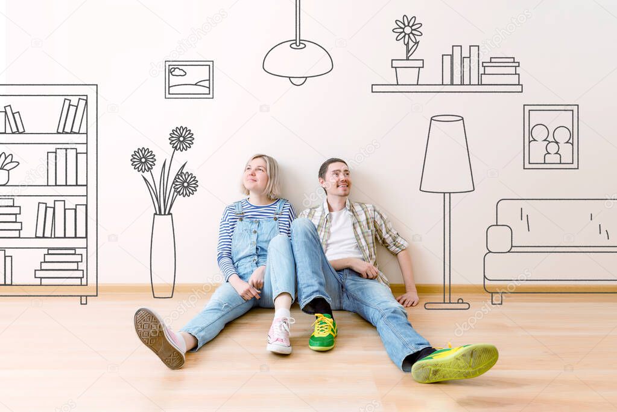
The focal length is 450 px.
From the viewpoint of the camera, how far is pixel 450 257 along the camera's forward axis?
2.26m

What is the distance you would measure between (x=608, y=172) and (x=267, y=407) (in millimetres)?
2076

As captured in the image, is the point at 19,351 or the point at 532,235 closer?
the point at 19,351

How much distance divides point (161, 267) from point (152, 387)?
1111 millimetres

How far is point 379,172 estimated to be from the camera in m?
2.26

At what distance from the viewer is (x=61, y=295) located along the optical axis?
7.39 feet

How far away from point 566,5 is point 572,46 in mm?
208

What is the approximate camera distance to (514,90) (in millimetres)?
2229

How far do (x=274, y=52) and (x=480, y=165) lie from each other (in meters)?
1.18

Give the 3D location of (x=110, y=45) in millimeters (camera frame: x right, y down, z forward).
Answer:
(-991, -805, 2246)

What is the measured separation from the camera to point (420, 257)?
2268mm

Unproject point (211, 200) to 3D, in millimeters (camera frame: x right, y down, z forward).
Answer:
(-489, -26, 2271)

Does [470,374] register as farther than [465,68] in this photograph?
No

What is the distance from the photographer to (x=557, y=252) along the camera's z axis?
226 centimetres

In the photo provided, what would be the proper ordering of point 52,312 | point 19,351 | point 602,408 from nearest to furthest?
1. point 602,408
2. point 19,351
3. point 52,312

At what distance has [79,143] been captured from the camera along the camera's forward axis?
7.43 feet

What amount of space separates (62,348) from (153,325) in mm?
531

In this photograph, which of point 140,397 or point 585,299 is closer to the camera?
point 140,397

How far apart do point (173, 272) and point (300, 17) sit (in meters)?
1.42

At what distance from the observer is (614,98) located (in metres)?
2.25

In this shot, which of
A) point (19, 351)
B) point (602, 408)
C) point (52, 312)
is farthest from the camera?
point (52, 312)

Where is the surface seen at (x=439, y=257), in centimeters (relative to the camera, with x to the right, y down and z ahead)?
(66, 26, 226)

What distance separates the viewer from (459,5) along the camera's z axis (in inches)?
87.4
